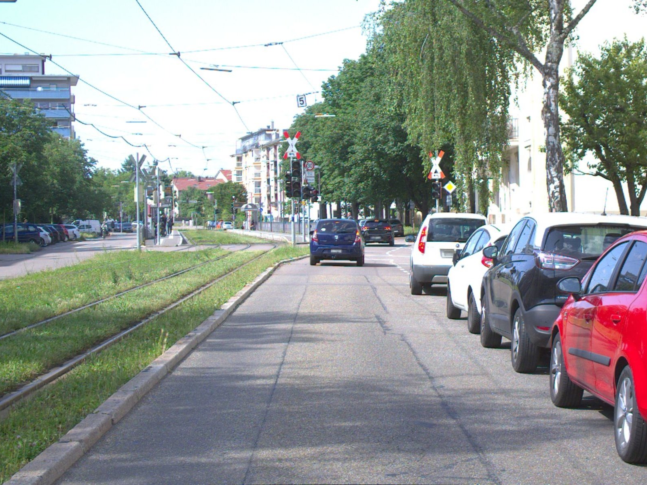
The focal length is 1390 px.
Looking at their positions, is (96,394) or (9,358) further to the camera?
(9,358)

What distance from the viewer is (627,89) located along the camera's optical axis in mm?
42586

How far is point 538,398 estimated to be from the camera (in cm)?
1188

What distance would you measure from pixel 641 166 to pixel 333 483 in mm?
37334

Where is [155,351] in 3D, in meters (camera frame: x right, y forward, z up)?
(-1.82, 15.09, -1.17)

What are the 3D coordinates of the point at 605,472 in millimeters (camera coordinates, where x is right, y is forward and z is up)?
(1719, 8450, -1394)

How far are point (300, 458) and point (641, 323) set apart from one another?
7.58ft

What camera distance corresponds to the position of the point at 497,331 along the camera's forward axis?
15939 millimetres

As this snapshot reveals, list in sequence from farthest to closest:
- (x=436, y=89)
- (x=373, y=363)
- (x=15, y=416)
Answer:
(x=436, y=89) > (x=373, y=363) > (x=15, y=416)

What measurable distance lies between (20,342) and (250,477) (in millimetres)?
9023

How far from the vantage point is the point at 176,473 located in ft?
26.9

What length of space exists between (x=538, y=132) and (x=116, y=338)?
121 feet

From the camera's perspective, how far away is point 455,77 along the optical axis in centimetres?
3815

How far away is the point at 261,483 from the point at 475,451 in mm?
1776

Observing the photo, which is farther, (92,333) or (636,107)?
(636,107)

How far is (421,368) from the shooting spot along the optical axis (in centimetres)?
1406

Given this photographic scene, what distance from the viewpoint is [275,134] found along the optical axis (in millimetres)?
61349

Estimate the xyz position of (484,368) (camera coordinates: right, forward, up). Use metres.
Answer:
(1.63, 14.07, -1.27)

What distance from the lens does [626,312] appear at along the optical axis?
9171mm

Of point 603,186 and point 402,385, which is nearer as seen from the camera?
point 402,385

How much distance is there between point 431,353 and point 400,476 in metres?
7.27

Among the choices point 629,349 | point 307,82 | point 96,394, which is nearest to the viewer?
point 629,349

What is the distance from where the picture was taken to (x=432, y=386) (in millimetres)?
12633
